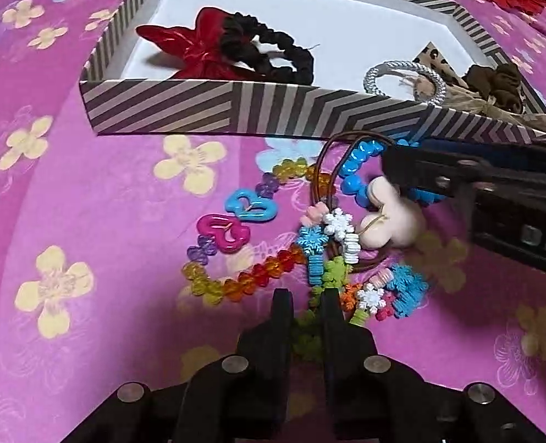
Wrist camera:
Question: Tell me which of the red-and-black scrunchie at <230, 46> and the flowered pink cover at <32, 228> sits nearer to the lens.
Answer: The flowered pink cover

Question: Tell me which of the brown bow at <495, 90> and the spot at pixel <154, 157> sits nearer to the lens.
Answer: The spot at pixel <154, 157>

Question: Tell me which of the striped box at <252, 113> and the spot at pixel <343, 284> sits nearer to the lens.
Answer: The spot at pixel <343, 284>

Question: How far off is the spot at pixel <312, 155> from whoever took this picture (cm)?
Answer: 17.7 cm

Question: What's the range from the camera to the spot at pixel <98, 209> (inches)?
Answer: 5.7 in

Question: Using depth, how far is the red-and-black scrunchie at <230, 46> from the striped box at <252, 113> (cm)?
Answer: 4.9 cm

